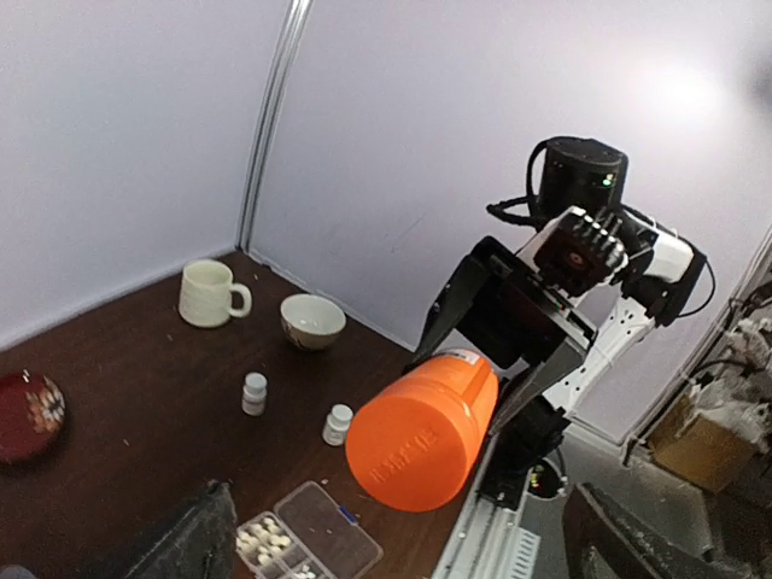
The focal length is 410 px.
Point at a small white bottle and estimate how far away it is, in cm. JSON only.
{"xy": [333, 437], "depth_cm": 55.0}
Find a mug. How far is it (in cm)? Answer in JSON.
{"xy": [208, 290], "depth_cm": 63.4}
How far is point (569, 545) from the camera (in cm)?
8.3
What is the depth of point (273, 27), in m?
0.705
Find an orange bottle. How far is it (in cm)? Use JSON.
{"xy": [414, 440], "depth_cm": 14.8}
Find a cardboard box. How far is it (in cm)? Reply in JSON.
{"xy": [708, 455], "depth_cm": 65.0}
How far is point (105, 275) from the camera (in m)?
0.629
